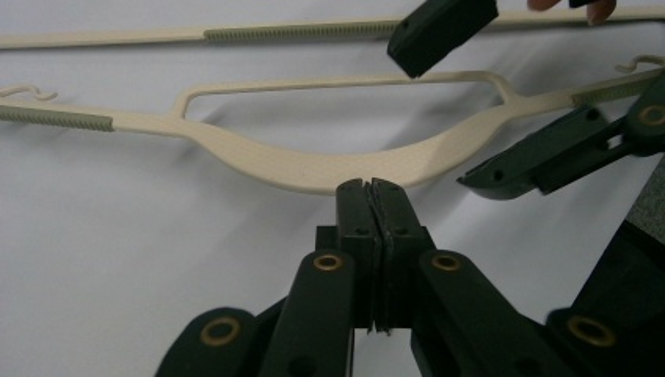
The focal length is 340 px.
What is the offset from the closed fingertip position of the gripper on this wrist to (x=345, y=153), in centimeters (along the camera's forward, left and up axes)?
(5.3, 0.3, 2.5)

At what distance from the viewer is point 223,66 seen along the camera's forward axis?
0.189 metres

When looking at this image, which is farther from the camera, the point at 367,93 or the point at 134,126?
the point at 367,93

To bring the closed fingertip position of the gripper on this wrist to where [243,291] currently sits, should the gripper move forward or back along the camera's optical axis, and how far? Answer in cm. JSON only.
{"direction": "forward", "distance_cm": 2.6}

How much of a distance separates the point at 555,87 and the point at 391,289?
0.560ft

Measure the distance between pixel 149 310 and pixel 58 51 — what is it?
0.164 m

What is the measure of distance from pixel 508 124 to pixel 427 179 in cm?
8.2

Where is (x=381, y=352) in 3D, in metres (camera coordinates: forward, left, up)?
(0.129, -0.019, -0.062)

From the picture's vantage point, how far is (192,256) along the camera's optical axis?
14.5cm

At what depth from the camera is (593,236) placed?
5.89 inches

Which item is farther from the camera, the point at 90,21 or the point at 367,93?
the point at 90,21

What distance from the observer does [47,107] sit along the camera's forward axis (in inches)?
6.25

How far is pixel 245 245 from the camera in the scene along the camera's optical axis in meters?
0.148

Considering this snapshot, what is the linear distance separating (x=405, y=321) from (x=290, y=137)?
0.372ft

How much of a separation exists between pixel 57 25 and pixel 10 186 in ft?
0.349

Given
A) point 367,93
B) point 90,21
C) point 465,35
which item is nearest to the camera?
point 465,35

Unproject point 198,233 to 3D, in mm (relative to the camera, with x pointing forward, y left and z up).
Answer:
(150, 59, -20)

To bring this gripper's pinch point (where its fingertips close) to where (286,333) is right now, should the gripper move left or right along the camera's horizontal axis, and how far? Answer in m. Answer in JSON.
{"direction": "left", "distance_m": 0.017}

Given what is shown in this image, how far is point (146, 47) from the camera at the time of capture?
19.5 centimetres

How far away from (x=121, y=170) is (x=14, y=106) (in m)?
0.058

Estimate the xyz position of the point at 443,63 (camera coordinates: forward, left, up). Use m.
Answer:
(0.191, -0.062, 0.070)

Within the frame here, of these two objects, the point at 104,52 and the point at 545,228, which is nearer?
the point at 545,228

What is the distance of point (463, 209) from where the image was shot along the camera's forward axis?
154 millimetres

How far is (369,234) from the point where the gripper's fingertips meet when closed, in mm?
34

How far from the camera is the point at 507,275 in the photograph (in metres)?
0.142

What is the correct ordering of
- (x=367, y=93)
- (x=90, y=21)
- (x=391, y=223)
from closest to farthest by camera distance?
1. (x=391, y=223)
2. (x=367, y=93)
3. (x=90, y=21)

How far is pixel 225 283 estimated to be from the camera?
5.55 inches
